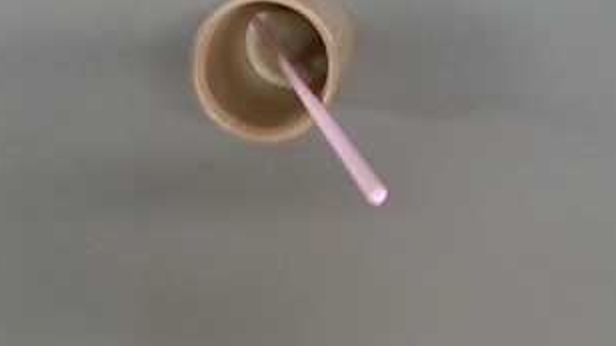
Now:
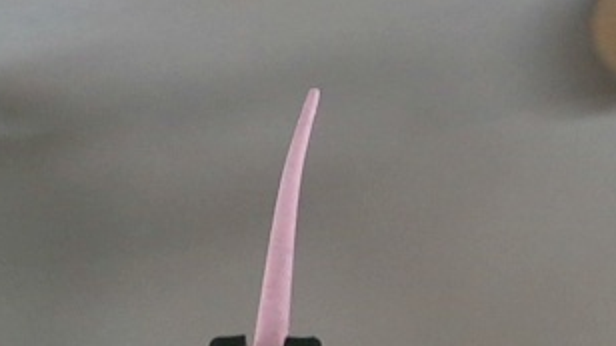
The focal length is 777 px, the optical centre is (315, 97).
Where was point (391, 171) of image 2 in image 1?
[13, 139]
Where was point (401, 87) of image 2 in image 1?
[24, 59]
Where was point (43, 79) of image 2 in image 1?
out of view
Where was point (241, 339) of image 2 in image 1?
on the gripper
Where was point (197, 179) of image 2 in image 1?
out of view
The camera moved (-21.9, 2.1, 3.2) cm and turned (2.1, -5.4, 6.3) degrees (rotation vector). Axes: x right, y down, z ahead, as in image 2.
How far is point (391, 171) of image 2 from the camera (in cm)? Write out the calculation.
Match in image 1: (13, 139)
Lens distortion: small
With the camera's turn undone = (13, 139) rotated by (-2.1, 5.4, -6.3) degrees = (101, 194)
Disparity in x = 101 - 391 = -290 px
Pixels from centre = 101 - 315 = -214 px
Depth = (focal length * move right - pixels from centre * move ahead) / disparity = (777 * (-21.9) - (-214) * 3.2) / (-290) = (-17016.3 - (-684.8)) / (-290) = -16331.5 / (-290) = 56.3 cm
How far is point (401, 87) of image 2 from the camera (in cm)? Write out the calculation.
Match in image 1: (24, 59)
Lens distortion: small
With the camera's turn undone = (24, 59) rotated by (-2.1, 5.4, -6.3) degrees = (104, 115)
Disparity in x = 104 - 401 = -297 px
Pixels from centre = 104 - 315 = -211 px
Depth = (focal length * move right - pixels from centre * move ahead) / disparity = (777 * (-21.9) - (-211) * 3.2) / (-297) = (-17016.3 - (-675.2)) / (-297) = -16341.1 / (-297) = 55.0 cm
